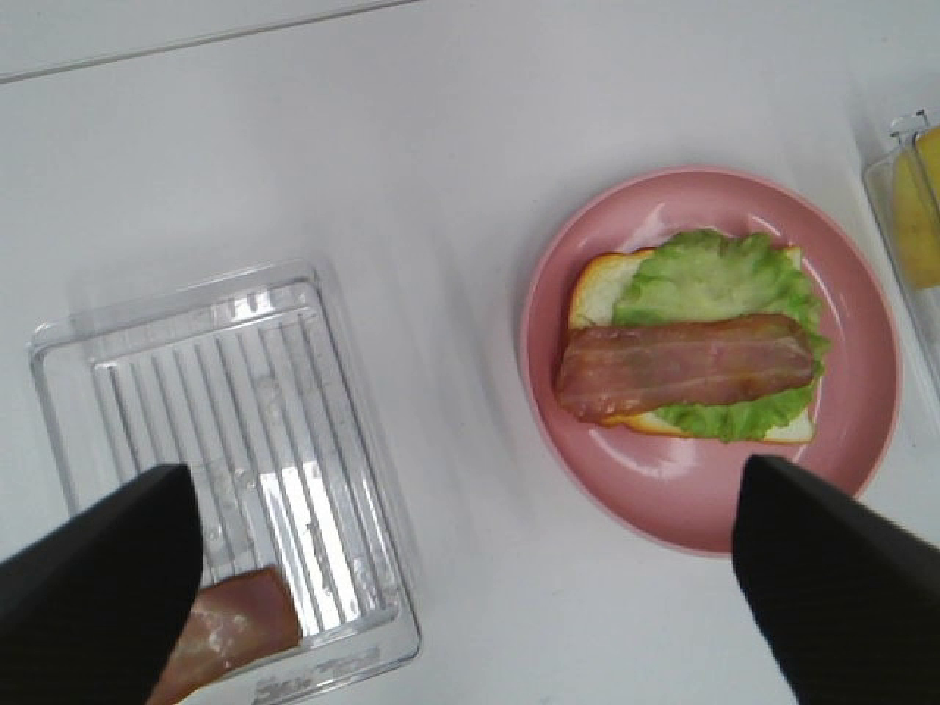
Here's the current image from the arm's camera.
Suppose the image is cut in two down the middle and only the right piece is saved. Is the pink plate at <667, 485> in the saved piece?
Yes

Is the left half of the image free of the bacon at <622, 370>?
Yes

